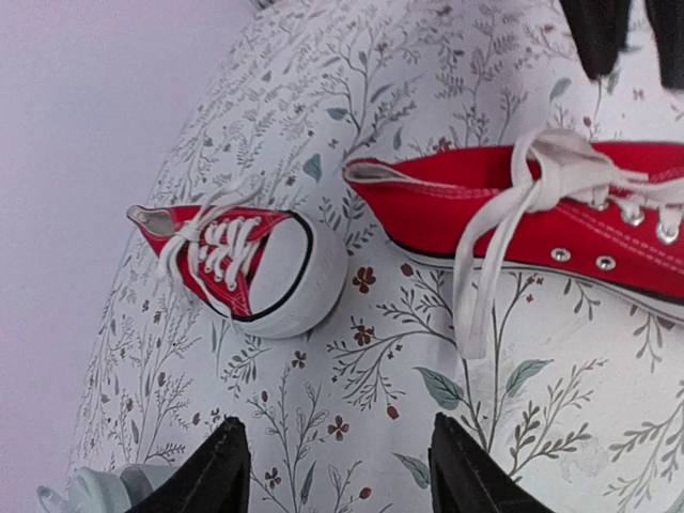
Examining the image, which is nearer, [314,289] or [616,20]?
[616,20]

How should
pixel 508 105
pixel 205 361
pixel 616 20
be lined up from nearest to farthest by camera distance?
pixel 616 20
pixel 508 105
pixel 205 361

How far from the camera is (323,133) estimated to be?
316 millimetres

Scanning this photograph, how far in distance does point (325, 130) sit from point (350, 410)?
23.3 cm

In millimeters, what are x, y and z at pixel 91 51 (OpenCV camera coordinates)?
(-377, -304, 410)

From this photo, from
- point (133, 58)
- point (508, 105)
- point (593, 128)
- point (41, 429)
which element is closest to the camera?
point (593, 128)

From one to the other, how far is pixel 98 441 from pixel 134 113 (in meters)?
0.479

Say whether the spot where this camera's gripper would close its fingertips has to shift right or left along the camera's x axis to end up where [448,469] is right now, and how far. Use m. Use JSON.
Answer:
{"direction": "right", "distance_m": 0.027}

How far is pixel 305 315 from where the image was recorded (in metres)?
0.204

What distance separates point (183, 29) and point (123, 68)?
145 millimetres

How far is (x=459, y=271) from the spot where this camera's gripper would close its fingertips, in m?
0.089

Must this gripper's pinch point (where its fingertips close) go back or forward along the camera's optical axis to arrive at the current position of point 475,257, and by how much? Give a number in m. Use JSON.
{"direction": "forward", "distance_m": 0.064}

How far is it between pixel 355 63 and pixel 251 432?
1.130ft

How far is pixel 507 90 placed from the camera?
222mm

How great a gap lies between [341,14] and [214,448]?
492mm

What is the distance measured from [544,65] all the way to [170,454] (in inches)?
17.15

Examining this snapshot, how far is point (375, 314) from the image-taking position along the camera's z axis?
214 millimetres

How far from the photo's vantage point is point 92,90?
425 millimetres

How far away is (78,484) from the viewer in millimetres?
156

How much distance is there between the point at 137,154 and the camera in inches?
19.64

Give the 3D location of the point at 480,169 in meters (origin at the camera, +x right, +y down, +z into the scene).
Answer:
(0.069, -0.040, 0.166)

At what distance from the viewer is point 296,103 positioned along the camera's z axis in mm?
366

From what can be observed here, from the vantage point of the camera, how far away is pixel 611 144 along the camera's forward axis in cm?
13.8

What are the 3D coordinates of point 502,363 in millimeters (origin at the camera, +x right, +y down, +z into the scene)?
(81, 55, 161)

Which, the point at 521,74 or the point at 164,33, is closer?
the point at 521,74

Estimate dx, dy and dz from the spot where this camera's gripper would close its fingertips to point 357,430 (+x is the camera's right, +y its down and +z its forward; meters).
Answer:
(0.010, 0.049, 0.095)
